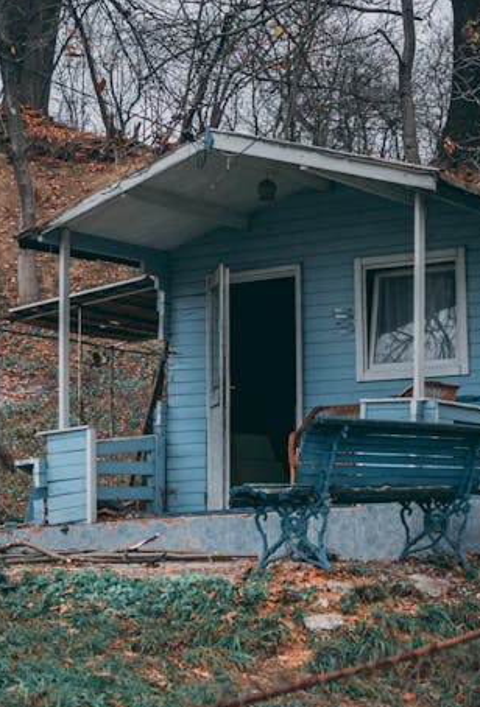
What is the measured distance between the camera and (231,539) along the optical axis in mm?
11634

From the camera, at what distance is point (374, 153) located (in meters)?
28.7

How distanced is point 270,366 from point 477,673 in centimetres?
887

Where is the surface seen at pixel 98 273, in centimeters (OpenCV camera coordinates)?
(-272, -155, 2741)

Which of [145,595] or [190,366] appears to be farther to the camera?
[190,366]

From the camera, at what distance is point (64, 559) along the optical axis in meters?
10.9

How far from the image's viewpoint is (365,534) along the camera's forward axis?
10759 mm

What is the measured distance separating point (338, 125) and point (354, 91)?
2.03 meters

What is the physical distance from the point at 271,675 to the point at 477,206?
5.93 metres

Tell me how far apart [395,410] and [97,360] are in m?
6.53

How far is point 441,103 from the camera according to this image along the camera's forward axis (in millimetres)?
28825

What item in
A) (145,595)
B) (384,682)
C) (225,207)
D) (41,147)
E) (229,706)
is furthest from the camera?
(41,147)

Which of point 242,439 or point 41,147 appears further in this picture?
point 41,147

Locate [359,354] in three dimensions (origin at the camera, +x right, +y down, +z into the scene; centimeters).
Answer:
(113, 1, 1347)

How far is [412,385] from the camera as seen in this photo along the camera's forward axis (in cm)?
1259

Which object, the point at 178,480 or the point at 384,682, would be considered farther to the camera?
the point at 178,480

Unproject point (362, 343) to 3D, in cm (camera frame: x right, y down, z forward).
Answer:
(116, -10, 1347)

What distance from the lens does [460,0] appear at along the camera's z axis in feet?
71.8

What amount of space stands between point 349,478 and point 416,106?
2099 cm

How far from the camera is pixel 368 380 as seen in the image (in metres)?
13.4

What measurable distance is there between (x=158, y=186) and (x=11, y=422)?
899 cm

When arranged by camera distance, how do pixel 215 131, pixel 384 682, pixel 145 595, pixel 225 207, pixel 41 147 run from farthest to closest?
pixel 41 147, pixel 225 207, pixel 215 131, pixel 145 595, pixel 384 682

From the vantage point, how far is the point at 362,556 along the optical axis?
10.7m
